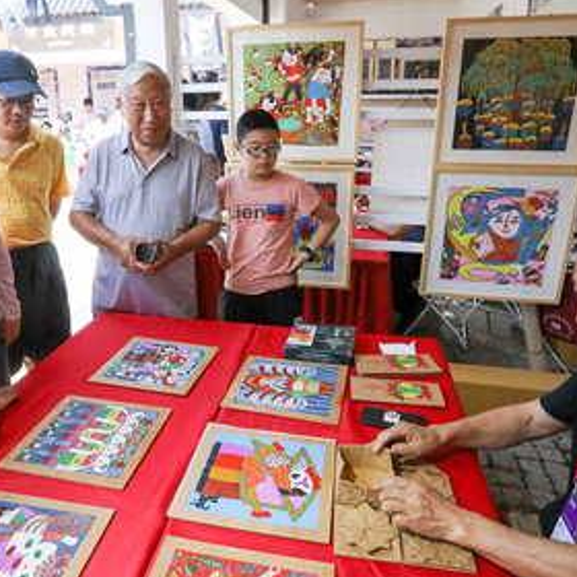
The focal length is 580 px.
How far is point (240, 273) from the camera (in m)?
2.161
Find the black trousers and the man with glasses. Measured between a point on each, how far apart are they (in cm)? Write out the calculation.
Black trousers: at (262, 308), depth ≈ 216.2 cm
Man with glasses: at (21, 198), depth ≈ 207.1 cm
Difference in the image plane ≈ 94.7 cm
Depth difference = 216.2 - 207.1 = 9.1 cm
Distance = √(difference in the image plane² + depth difference²) = √(94.7² + 9.1²) = 95.1 cm
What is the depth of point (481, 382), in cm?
229.0
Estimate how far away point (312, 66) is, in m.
2.560
